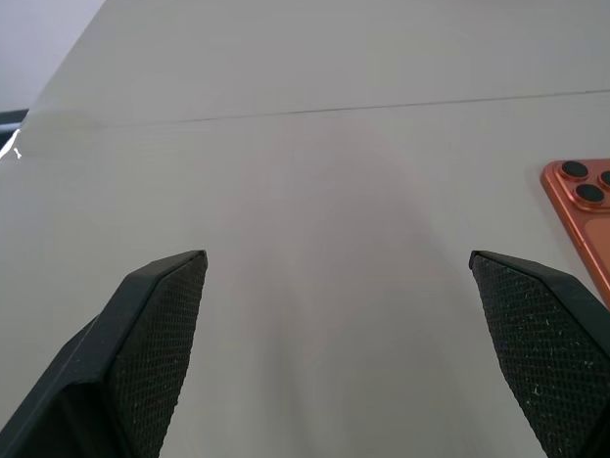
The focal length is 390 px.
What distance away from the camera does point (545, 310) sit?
0.071 meters

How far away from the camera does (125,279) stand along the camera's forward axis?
7.5cm

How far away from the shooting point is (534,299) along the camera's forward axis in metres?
0.075

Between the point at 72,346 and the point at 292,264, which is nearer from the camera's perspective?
the point at 72,346

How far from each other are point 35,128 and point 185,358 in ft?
1.106

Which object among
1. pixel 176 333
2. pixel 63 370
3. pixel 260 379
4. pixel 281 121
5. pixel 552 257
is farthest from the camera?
pixel 281 121

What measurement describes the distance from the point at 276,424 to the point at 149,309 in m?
0.091

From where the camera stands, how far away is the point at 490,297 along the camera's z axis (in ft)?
0.301

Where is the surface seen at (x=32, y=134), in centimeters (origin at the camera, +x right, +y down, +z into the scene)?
(-23.0, -8.0, 32.1)

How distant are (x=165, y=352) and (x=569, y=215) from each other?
0.227 m

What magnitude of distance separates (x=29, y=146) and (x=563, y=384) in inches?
14.78

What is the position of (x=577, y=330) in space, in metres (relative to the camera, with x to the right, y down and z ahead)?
(0.044, 0.017, 0.062)

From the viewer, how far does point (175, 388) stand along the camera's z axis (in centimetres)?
7.7

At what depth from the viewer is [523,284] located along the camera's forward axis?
3.07 inches

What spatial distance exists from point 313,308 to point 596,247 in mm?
153

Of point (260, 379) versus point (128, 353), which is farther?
point (260, 379)

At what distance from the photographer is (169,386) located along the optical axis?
7.4 cm

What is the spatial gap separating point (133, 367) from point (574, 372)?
7.2 cm

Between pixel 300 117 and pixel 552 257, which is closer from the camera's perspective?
pixel 552 257

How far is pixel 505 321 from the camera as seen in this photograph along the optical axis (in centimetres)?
8.5

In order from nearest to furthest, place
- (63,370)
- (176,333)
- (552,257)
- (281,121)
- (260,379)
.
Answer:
1. (63,370)
2. (176,333)
3. (260,379)
4. (552,257)
5. (281,121)

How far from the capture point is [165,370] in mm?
72

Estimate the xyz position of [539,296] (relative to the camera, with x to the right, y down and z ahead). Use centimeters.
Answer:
(4.5, 1.3, 7.3)
